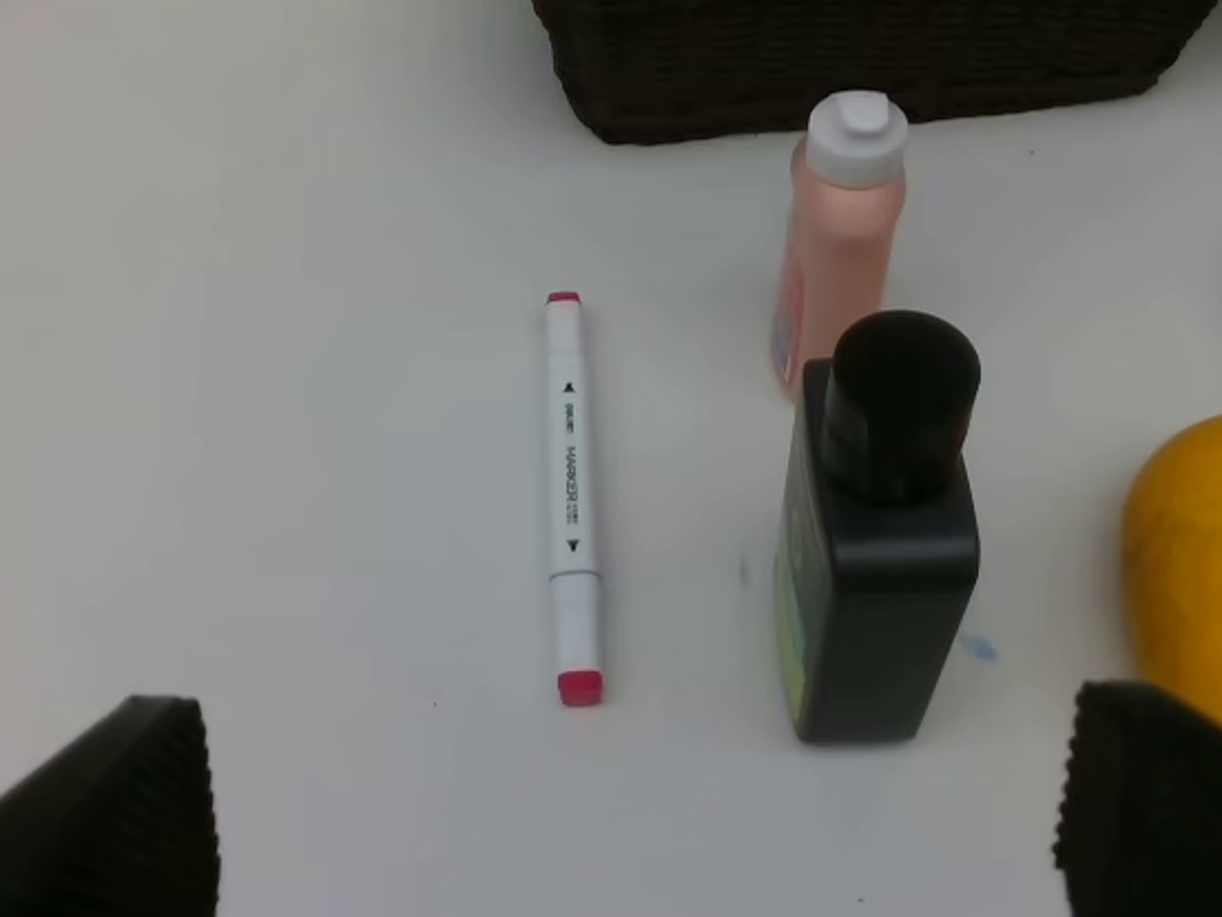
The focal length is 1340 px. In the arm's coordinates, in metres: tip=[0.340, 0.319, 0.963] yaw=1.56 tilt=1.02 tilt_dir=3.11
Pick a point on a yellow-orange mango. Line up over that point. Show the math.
Yellow-orange mango: at (1216, 552)
Going straight down, the gripper lands: below the picture
Offset right in the picture: about 0.165 m
Offset up in the picture: about 0.125 m
Picture right, in the arm's axes = (cos(yaw), sin(yaw)) = (cos(1.56), sin(1.56)) = (0.011, 1.000)
Picture up, in the arm's axes = (-sin(yaw), cos(yaw)) = (-1.000, 0.011)
Move = offset right * picture right + offset up * picture up = 0.165 * (0.011, 1.000) + 0.125 * (-1.000, 0.011) = (-0.123, 0.166) m
Goal = tip + move = (0.340, 0.319) + (-0.123, 0.166) = (0.217, 0.485) m
Length of the move = sqrt((-0.123)^2 + 0.166^2) = 0.207 m
Lined up before the move (within 0.02 m)? 0.207 >= 0.02, so no
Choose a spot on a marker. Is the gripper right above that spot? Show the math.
Marker: at (572, 497)
Going straight down, the gripper lands: below the picture
Offset right in the picture: about -0.004 m
Offset up in the picture: about 0.170 m
Picture right, in the arm's axes = (cos(yaw), sin(yaw)) = (cos(1.56), sin(1.56)) = (0.011, 1.000)
Picture up, in the arm's axes = (-sin(yaw), cos(yaw)) = (-1.000, 0.011)
Move = offset right * picture right + offset up * picture up = -0.004 * (0.011, 1.000) + 0.170 * (-1.000, 0.011) = (-0.170, -0.002) m
Goal = tip + move = (0.340, 0.319) + (-0.170, -0.002) = (0.170, 0.317) m
Length of the move = sqrt((-0.170)^2 + (-0.002)^2) = 0.170 m
Lined up (within 0.02 m)? 0.170 >= 0.02, so no
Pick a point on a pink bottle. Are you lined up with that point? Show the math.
Pink bottle: at (842, 233)
Going straight down, the gripper lands: below the picture
Offset right in the picture: about 0.074 m
Offset up in the picture: about 0.217 m
Picture right, in the arm's axes = (cos(yaw), sin(yaw)) = (cos(1.56), sin(1.56)) = (0.011, 1.000)
Picture up, in the arm's axes = (-sin(yaw), cos(yaw)) = (-1.000, 0.011)
Move = offset right * picture right + offset up * picture up = 0.074 * (0.011, 1.000) + 0.217 * (-1.000, 0.011) = (-0.216, 0.076) m
Goal = tip + move = (0.340, 0.319) + (-0.216, 0.076) = (0.124, 0.395) m
Length of the move = sqrt((-0.216)^2 + 0.076^2) = 0.229 m
Lined up (within 0.02 m)? 0.229 >= 0.02, so no
